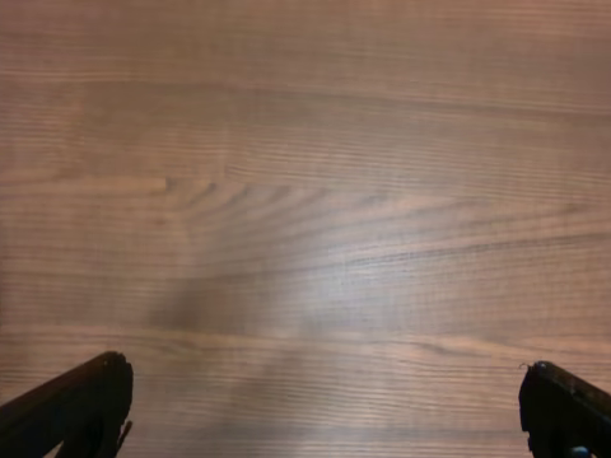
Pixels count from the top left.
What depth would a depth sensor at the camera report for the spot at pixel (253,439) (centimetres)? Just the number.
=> 31.8
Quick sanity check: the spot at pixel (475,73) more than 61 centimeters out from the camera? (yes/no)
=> No
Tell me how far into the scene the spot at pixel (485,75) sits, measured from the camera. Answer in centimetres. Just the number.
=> 38.6
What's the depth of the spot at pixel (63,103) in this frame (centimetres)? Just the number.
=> 36.0
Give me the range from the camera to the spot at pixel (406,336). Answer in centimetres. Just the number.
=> 33.8
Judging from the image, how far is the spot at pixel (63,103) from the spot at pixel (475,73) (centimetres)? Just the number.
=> 37.1
